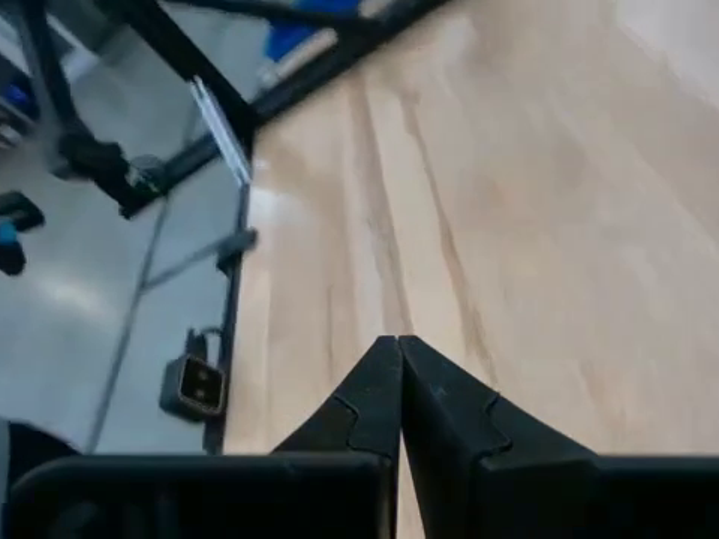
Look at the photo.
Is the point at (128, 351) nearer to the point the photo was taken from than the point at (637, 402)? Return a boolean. false
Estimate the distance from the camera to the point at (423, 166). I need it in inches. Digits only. 17.9
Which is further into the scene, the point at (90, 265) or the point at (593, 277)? point at (90, 265)
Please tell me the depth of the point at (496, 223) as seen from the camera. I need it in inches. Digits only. 14.5
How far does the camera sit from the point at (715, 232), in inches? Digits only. 11.1
